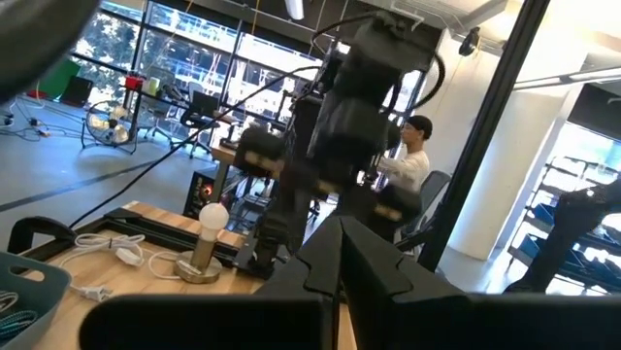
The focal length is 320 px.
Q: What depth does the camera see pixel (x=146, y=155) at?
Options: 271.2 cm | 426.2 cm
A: 426.2 cm
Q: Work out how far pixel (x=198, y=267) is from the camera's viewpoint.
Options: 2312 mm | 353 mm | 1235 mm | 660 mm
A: 660 mm
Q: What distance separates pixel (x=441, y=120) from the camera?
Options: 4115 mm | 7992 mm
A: 4115 mm
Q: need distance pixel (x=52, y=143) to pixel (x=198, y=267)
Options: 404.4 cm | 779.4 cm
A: 404.4 cm
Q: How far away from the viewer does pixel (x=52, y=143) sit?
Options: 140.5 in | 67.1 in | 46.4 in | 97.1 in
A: 140.5 in
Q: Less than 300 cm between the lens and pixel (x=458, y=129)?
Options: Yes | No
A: No
